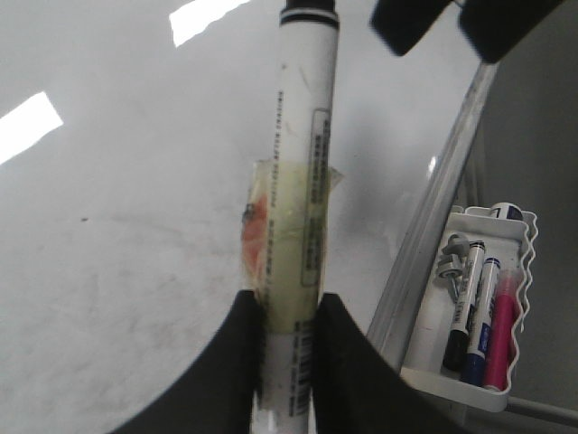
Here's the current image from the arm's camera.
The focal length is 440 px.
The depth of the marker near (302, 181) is 0.095 metres.
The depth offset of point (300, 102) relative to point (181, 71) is -0.152 metres.
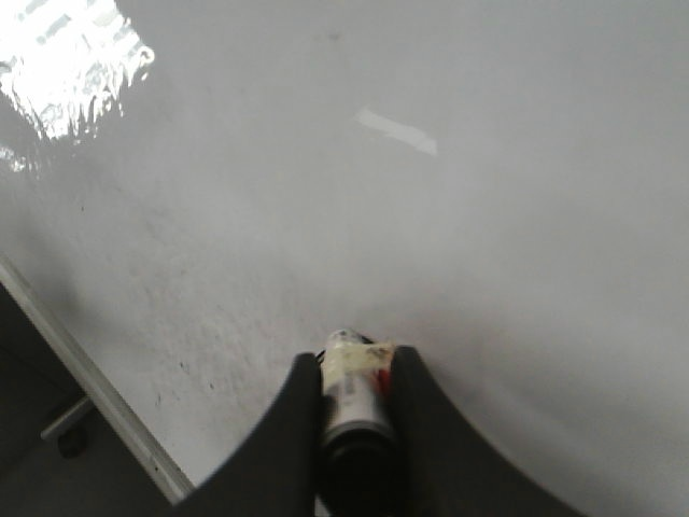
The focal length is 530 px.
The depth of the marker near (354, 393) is 0.093 metres.
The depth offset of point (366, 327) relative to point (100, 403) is -0.134 metres.
